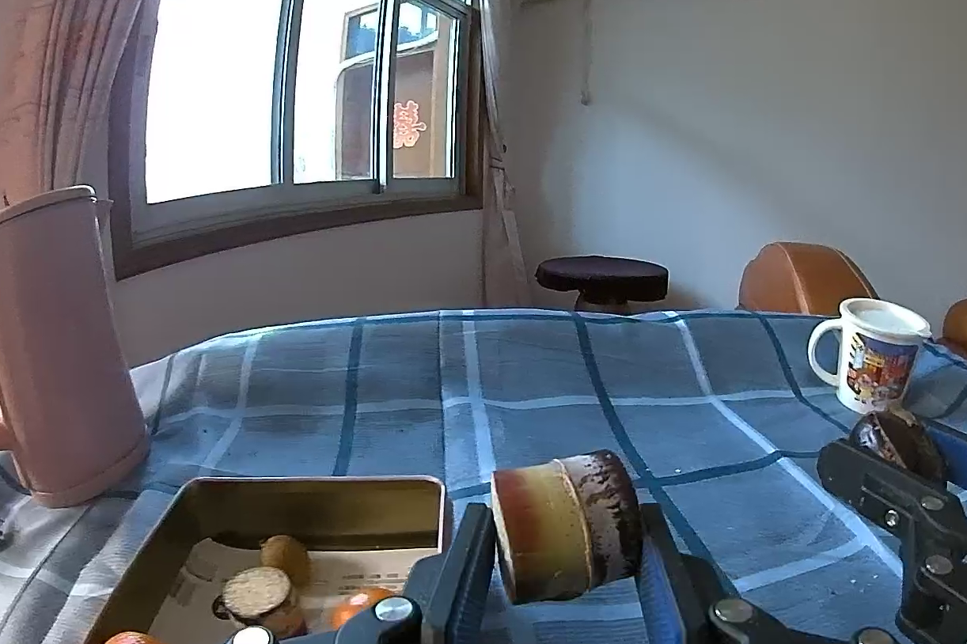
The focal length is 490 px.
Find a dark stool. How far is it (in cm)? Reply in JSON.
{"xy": [601, 278], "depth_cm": 209.4}
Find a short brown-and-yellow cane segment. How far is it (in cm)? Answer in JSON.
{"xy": [566, 539], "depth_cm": 10.0}
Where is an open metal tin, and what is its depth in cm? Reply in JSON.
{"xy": [316, 483], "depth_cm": 21.9}
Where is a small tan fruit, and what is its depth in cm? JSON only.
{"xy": [286, 554], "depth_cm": 19.7}
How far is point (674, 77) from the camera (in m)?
2.095
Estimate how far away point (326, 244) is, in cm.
139.7
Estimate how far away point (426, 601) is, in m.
0.082
